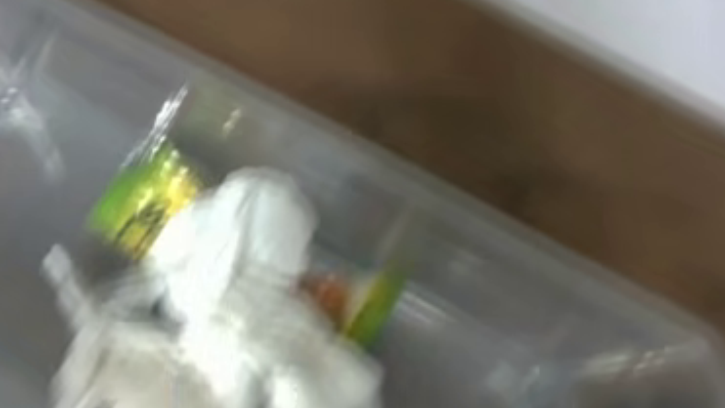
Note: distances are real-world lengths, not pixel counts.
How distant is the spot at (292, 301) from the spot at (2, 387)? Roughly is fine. The estimated distance from the spot at (292, 301) to the spot at (2, 387) is 5 inches.
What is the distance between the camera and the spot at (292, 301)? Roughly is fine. The spot at (292, 301) sits 10 inches from the camera.
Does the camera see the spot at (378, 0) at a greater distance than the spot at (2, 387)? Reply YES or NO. YES
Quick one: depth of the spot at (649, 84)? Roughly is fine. The z-distance from the camera to the spot at (649, 84) is 15 inches.
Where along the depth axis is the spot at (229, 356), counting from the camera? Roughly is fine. Measured from the camera, the spot at (229, 356) is 9 inches away.
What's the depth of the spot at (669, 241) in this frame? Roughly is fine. The distance between the camera and the spot at (669, 241) comes out to 14 inches.
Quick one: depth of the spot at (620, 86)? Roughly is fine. The spot at (620, 86) sits 15 inches from the camera.
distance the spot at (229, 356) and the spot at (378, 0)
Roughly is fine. The 3D distance between the spot at (229, 356) and the spot at (378, 0) comes to 9 inches.
